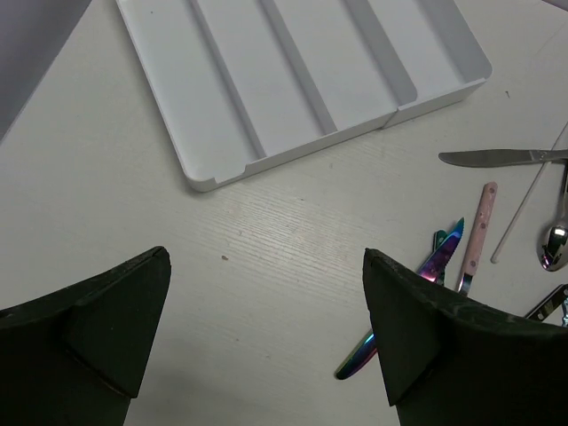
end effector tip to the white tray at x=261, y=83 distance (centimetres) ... 29.4
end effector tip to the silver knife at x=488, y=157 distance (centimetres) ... 37.8
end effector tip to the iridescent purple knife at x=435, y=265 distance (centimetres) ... 28.1
